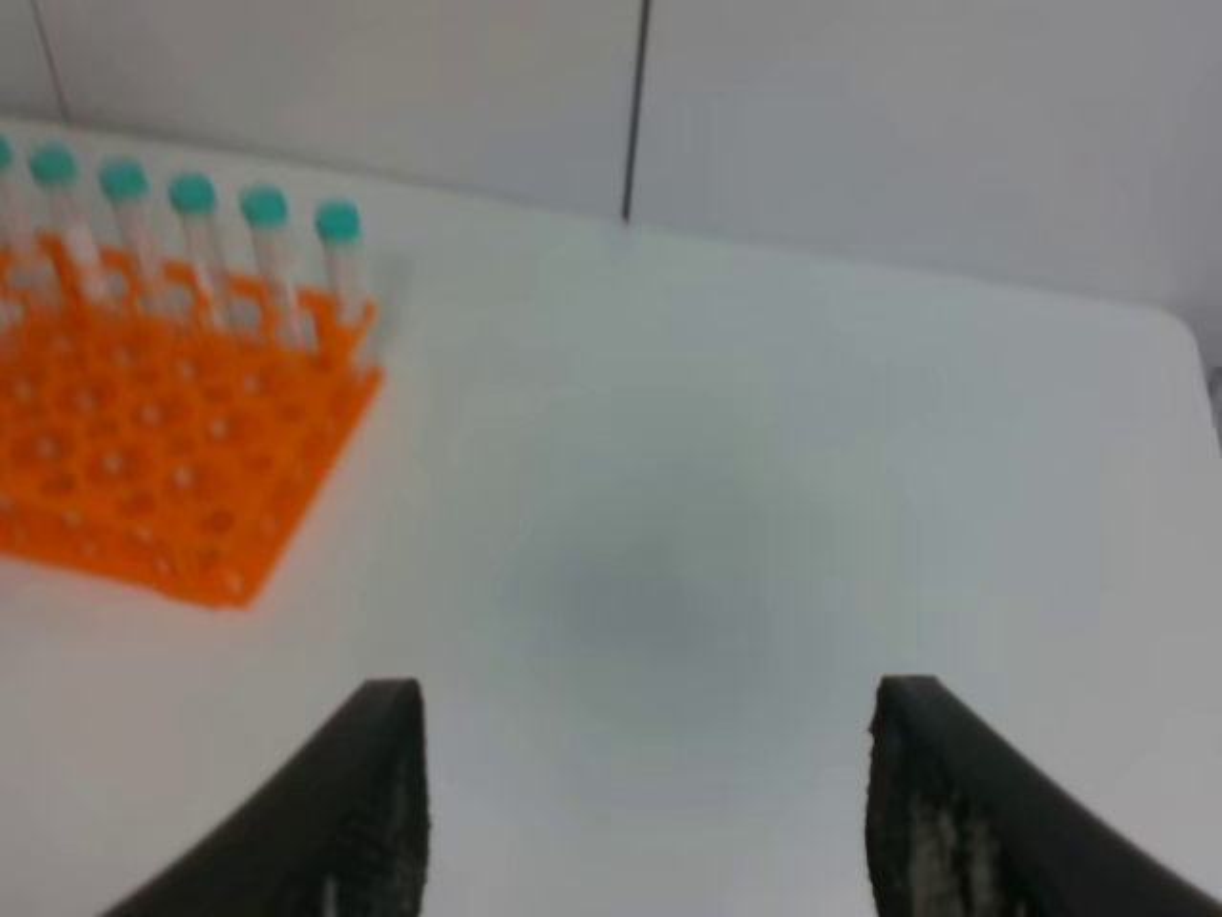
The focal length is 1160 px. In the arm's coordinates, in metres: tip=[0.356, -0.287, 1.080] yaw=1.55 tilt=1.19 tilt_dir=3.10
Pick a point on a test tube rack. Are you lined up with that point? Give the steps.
Test tube rack: at (153, 459)
Going straight down, the gripper lands: below the image
Gap right in the image ≈ -0.179 m
Gap up in the image ≈ 0.307 m
Image right, in the arm's axes = (cos(yaw), sin(yaw)) = (cos(1.55), sin(1.55)) = (0.021, 1.000)
Image up, in the arm's axes = (-sin(yaw), cos(yaw)) = (-1.000, 0.021)
Move = gap right × image right + gap up × image up = -0.179 × (0.021, 1.000) + 0.307 × (-1.000, 0.021) = (-0.311, -0.173) m
New position = tip + move = (0.356, -0.287) + (-0.311, -0.173) = (0.045, -0.460) m
Length of the move = √((-0.311)² + (-0.173)²) = 0.356 m
Lined up (within 0.02 m)? 0.356 ≥ 0.02, so no
